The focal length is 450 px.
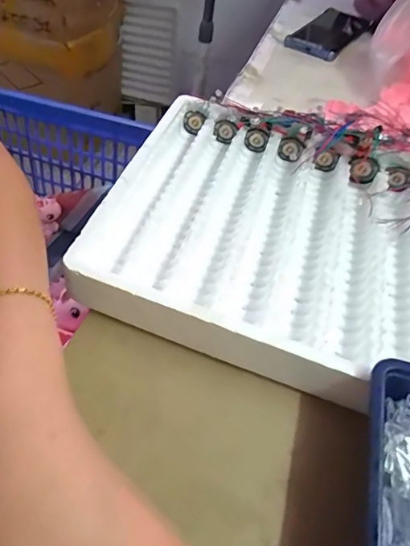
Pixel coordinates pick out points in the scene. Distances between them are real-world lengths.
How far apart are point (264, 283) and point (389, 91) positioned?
1.139ft

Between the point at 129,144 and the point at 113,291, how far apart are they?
2.618ft

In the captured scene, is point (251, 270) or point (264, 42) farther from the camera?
point (264, 42)

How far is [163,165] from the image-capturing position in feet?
1.330

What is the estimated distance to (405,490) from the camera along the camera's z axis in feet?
0.785

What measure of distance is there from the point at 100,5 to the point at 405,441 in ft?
4.141

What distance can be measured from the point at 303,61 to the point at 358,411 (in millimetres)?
529

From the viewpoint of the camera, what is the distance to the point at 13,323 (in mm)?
198

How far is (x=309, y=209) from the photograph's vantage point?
416 millimetres

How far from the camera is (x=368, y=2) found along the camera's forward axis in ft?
2.501

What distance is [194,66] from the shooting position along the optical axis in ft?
4.897

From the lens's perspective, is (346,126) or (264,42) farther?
(264,42)

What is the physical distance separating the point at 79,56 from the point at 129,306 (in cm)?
116.6

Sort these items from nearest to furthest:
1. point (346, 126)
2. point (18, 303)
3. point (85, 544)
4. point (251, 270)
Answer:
point (85, 544) → point (18, 303) → point (251, 270) → point (346, 126)

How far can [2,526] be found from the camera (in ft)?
0.469

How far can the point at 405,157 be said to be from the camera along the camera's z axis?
43.0 cm

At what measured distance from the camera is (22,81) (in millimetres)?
1266

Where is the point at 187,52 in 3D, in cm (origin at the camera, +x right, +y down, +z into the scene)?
(-5.8, -76.1, 147.4)

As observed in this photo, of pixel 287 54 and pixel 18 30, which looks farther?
pixel 18 30

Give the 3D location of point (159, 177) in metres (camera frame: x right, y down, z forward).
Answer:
(-0.041, -0.086, 0.397)

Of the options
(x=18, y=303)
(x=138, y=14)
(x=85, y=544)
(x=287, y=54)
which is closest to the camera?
(x=85, y=544)

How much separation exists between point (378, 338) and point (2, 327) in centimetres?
22.5

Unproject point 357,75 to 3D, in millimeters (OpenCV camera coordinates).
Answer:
(207, -271, 614)
